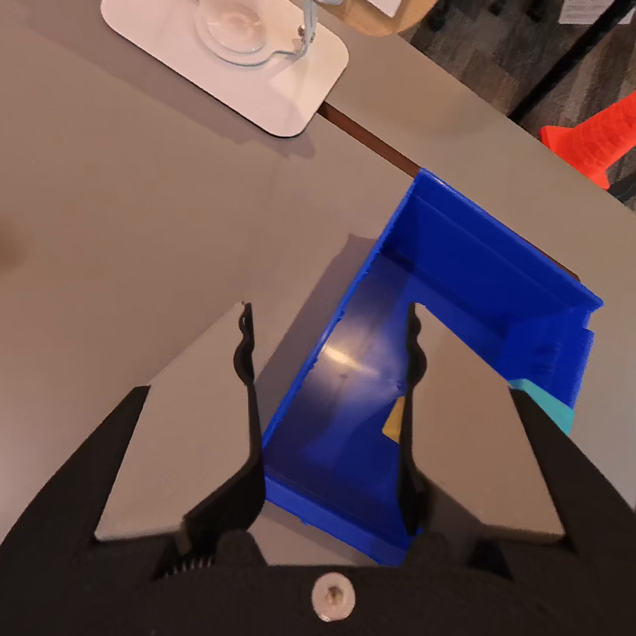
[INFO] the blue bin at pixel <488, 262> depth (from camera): 36 centimeters
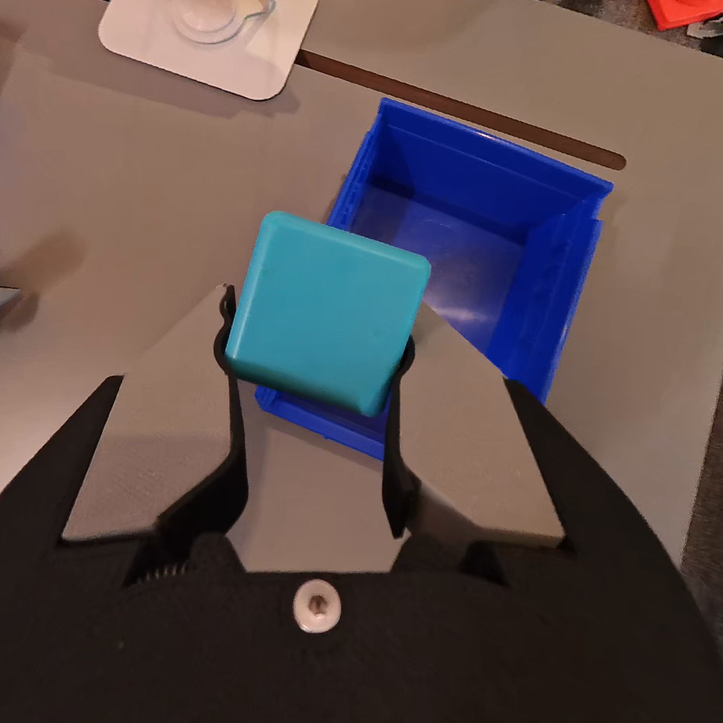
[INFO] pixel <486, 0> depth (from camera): 46 centimeters
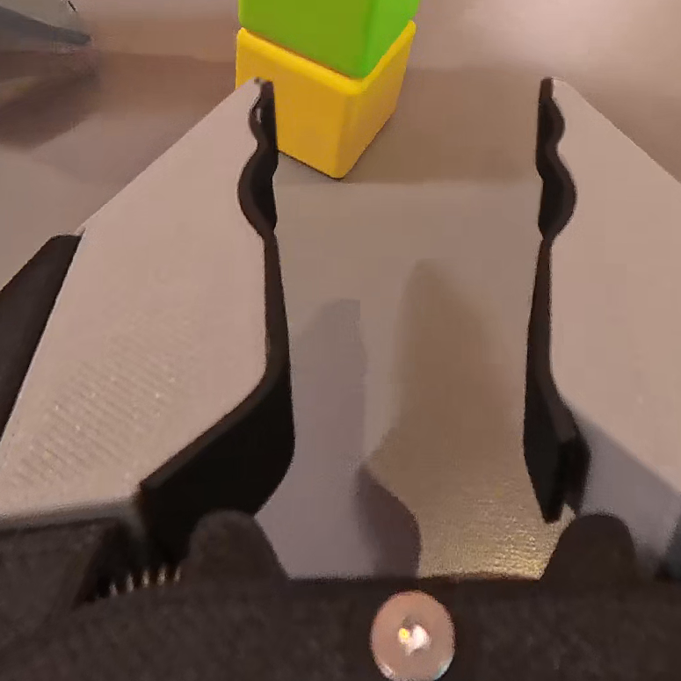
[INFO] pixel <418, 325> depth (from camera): 20 centimeters
